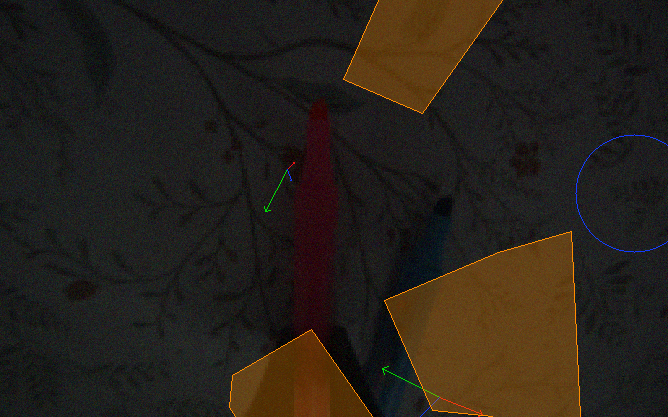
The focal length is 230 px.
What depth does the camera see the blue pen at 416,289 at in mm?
89 mm
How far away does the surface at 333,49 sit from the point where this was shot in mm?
80 mm
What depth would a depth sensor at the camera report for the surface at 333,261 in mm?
84 mm
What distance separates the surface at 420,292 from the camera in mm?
89 mm
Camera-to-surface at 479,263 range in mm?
104 mm
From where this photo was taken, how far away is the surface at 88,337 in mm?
91 mm
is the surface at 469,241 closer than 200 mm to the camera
yes
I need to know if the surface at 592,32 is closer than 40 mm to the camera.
no
